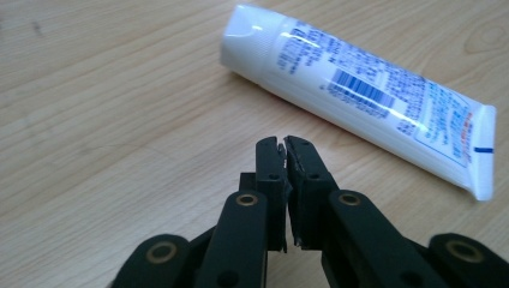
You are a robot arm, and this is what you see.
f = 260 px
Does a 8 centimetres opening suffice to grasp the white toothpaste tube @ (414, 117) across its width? Yes.
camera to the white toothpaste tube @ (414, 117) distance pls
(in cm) 12.8 centimetres.
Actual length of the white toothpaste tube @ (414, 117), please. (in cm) 15.3 centimetres.
